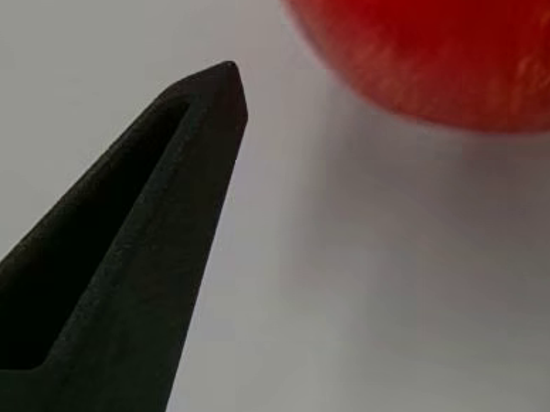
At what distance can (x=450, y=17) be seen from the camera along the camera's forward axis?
12.1 cm

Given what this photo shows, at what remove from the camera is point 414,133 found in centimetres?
19.3

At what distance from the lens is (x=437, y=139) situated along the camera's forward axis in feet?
0.628

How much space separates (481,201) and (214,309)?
0.057m

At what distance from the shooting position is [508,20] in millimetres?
120

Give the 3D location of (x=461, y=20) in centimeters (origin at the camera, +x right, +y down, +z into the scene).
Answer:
(2.5, -2.5, 12.1)

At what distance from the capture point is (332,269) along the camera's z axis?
18.6 centimetres

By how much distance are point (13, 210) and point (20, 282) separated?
0.338 ft

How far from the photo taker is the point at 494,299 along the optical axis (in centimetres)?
18.1

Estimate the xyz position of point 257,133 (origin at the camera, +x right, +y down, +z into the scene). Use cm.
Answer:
(-0.3, -1.5, 19.6)

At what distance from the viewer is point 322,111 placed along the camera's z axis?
0.196 meters

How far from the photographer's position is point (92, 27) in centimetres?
20.7

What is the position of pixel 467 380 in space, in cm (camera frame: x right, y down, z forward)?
(3.7, 3.4, 17.7)

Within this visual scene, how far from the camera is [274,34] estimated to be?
203mm

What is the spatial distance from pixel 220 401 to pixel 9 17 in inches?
3.67

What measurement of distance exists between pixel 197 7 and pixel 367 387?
0.293ft
